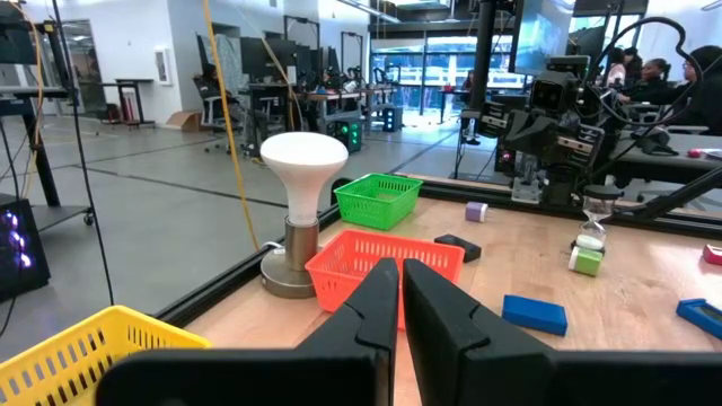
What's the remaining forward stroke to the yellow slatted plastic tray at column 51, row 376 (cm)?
11.1
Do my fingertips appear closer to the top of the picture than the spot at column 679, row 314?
yes
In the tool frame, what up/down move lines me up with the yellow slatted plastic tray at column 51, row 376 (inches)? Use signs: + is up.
-6.0
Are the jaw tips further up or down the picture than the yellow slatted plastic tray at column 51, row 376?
up
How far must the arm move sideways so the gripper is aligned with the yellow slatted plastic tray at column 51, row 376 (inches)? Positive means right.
-9.5
